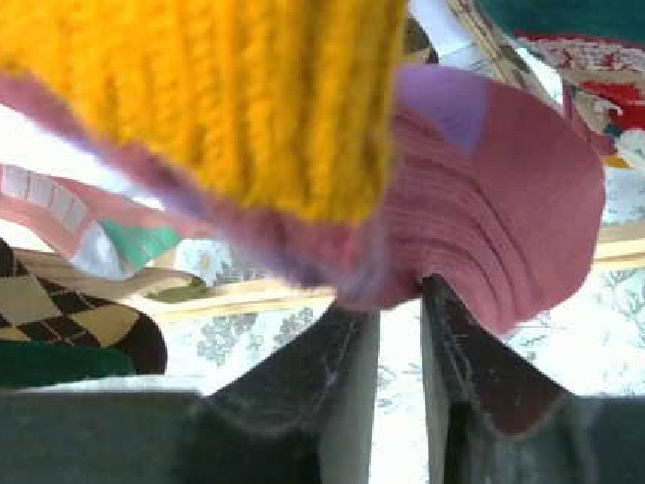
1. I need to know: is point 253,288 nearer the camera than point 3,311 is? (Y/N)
N
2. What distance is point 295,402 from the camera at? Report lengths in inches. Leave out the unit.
3.0
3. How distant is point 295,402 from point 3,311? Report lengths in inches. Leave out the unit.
13.8
